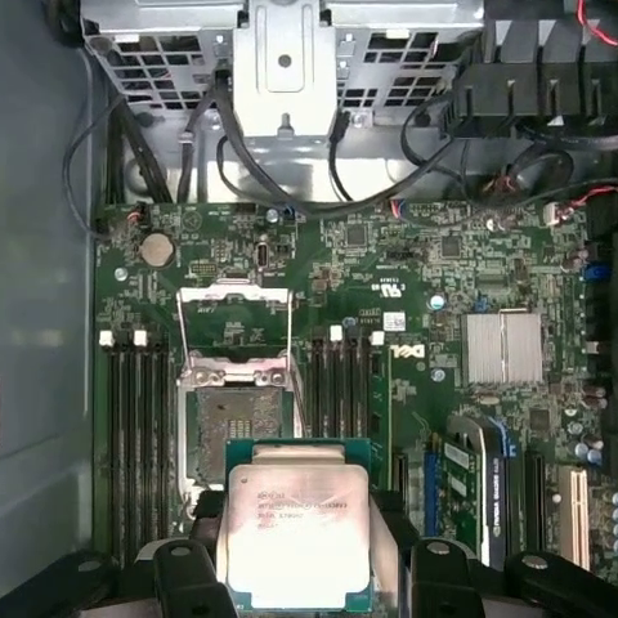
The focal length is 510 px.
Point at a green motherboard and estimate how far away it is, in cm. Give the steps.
Location: (393, 331)
Edges: (94, 386), (582, 392)
Size in the image = √((582 − 94)² + (392 − 386)²) = 488 px
Physical size ≈ 29.8 cm
Depth = focal length × physical size / size in the image = 510 × 29.8 / 488 = 31.1 cm
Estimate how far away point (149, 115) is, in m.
0.33
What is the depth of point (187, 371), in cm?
31.0
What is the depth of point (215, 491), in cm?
15.6
